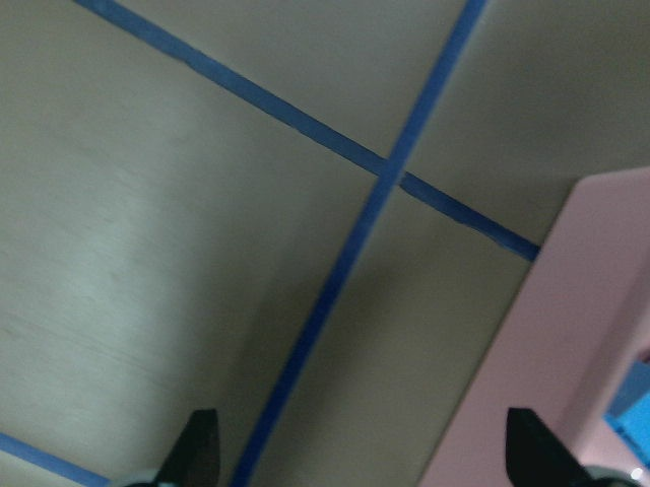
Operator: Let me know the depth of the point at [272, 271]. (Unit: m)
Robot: around 0.266 meters
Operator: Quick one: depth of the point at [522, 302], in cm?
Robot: around 26.9 centimeters
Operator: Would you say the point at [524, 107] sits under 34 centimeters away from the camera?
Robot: yes
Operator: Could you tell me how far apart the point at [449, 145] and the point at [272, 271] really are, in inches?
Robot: around 4.8 inches
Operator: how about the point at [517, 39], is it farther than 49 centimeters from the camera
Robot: no
